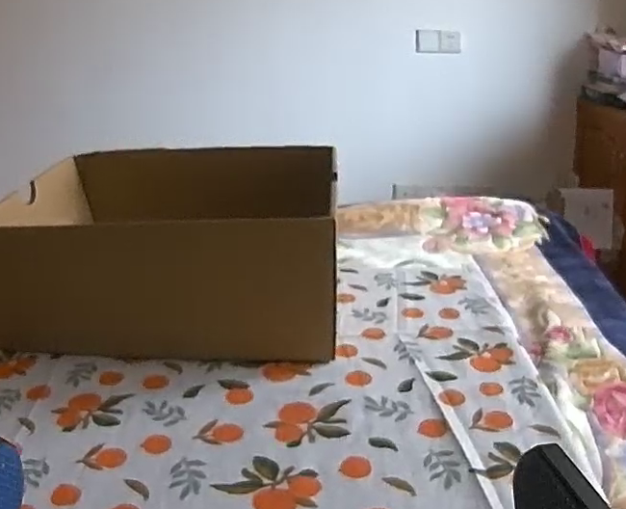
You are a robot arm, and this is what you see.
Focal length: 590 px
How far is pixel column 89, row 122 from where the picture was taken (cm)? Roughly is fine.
Around 219 centimetres.
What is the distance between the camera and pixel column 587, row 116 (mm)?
Pixel column 587, row 116 sits about 2105 millimetres away.
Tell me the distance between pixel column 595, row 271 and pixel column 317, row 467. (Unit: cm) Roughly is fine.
Around 106 centimetres, point to point.
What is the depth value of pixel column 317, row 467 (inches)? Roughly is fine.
I'd say 14 inches.
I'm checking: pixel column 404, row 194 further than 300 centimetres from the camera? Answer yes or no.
no
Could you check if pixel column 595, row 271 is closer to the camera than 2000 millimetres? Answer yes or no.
yes
